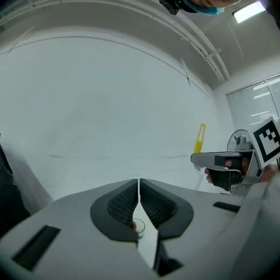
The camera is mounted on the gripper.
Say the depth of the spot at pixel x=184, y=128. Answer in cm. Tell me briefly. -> About 78.0 cm.
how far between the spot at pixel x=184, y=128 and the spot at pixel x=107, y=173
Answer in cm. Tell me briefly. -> About 78.7 cm.
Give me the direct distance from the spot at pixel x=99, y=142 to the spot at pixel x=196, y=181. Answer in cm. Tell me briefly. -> About 110.2 cm, straight-line.
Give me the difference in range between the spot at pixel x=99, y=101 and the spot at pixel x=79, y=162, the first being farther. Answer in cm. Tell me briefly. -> Looks like 7.3 cm.
